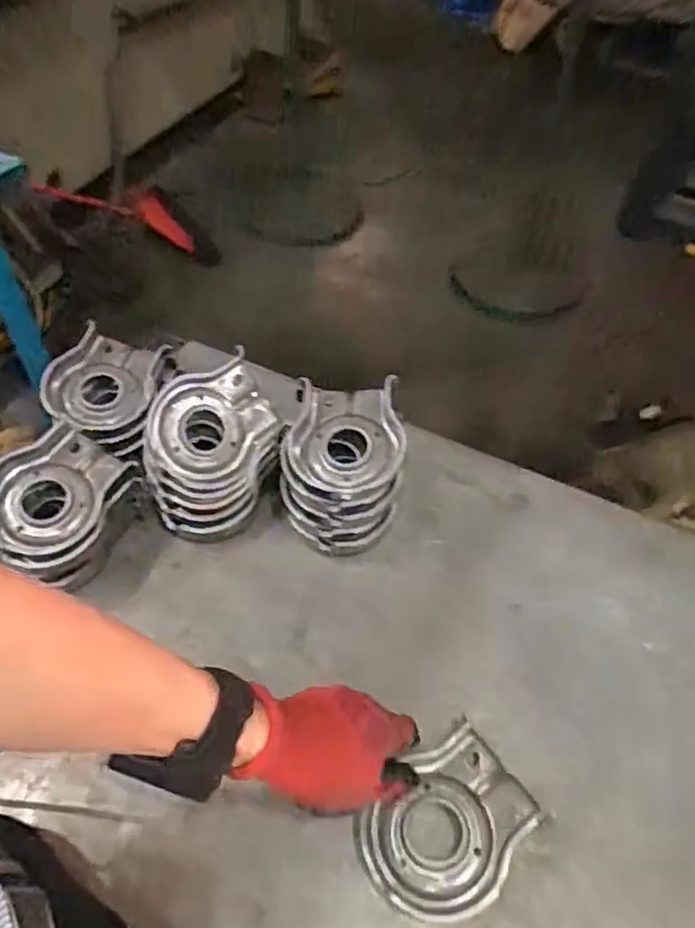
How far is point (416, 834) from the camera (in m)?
0.464
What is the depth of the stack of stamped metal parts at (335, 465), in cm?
64.8
